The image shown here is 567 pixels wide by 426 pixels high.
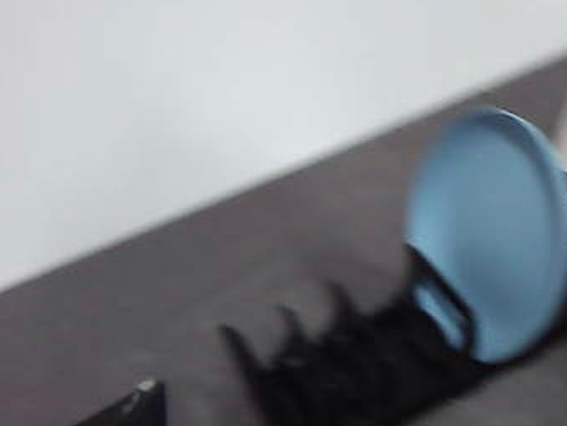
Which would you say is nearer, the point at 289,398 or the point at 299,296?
the point at 289,398

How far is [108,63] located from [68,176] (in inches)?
5.10

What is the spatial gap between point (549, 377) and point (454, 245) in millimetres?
134

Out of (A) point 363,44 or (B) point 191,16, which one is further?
(A) point 363,44

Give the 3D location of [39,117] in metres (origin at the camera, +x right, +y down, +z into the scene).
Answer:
(-0.236, -0.093, 0.802)

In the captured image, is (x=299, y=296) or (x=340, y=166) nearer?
(x=299, y=296)

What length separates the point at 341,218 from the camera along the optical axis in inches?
31.99

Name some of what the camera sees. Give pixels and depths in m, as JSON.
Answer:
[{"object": "blue plate", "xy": [488, 234], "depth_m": 0.606}, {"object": "rack", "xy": [341, 384], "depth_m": 0.608}]

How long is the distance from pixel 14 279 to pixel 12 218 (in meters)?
0.077

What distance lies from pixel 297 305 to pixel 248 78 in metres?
0.267

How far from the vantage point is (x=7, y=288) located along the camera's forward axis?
87.7 centimetres

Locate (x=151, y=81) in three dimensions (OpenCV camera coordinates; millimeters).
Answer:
(-133, -133, 818)

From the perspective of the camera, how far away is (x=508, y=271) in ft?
1.905

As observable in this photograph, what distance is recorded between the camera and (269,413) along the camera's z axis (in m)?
0.559

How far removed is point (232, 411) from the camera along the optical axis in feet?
2.132

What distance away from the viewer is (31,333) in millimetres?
804

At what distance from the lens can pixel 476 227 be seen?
619 mm

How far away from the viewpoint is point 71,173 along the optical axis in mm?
841
